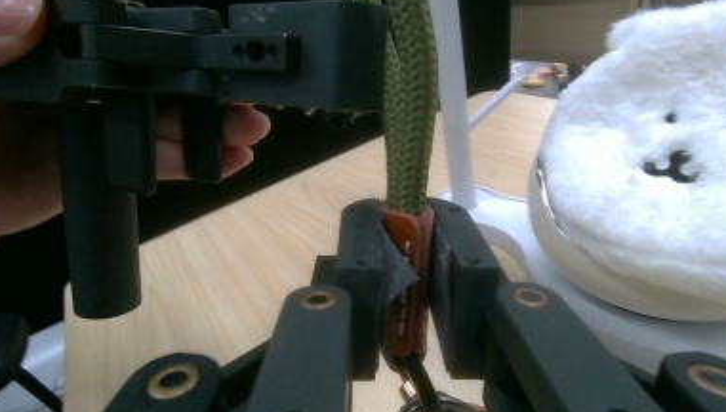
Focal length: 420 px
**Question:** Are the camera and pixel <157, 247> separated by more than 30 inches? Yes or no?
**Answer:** no

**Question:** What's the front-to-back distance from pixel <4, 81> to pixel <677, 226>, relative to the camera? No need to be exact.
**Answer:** Approximately 2 inches.

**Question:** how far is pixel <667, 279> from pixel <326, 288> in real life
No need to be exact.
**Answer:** That's roughly 6 inches.

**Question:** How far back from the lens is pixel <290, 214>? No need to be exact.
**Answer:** About 17 inches from the camera.

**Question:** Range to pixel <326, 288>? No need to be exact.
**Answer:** The depth is 3 inches.

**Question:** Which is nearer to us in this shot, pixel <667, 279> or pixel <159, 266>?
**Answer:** Pixel <667, 279> is nearer.

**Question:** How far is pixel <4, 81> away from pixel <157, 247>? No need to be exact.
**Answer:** Estimated: 14 inches.

